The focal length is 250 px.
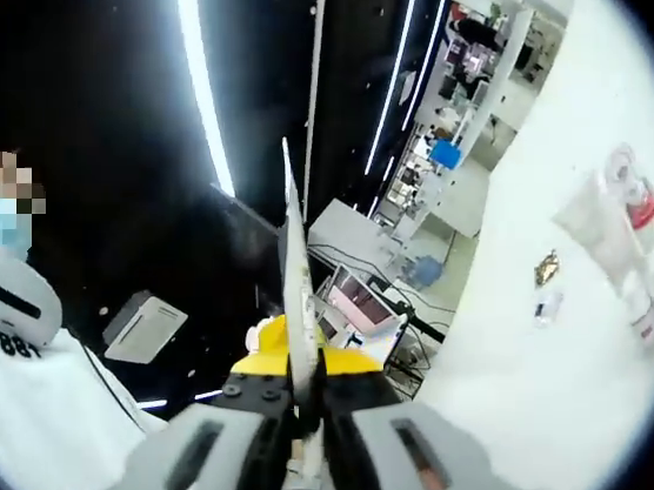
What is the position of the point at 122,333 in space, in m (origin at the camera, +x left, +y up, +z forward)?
(2.040, -0.930, 1.744)

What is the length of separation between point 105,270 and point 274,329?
247.4 centimetres

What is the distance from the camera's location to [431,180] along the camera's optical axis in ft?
9.872

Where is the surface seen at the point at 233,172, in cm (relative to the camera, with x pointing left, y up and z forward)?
(101.6, 80.1, 248.2)

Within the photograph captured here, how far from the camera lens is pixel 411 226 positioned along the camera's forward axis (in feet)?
12.313

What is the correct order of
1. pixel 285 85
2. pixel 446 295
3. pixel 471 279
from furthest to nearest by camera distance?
pixel 446 295 → pixel 285 85 → pixel 471 279

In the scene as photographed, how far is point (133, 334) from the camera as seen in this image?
1.910 metres

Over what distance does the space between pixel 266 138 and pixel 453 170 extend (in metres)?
2.203

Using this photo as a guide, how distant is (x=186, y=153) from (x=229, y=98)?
0.637 m

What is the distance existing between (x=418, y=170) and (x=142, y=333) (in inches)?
229.24

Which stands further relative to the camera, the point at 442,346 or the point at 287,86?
the point at 287,86

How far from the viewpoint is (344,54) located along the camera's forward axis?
2.576 meters

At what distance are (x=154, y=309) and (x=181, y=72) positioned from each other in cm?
229.9

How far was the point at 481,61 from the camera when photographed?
2753mm

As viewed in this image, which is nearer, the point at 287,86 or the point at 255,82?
the point at 255,82

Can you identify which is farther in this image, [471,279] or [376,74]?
[376,74]

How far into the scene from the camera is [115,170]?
128.6 cm

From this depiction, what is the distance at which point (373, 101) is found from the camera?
3.968 meters

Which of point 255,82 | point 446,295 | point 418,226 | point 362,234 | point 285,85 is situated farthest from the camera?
point 362,234

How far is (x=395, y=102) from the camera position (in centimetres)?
459.8

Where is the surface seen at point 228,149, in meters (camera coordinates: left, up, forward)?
(0.984, 0.970, 2.229)

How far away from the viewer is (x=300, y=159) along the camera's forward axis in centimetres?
337.5

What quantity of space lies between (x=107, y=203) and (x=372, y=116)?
4500 millimetres
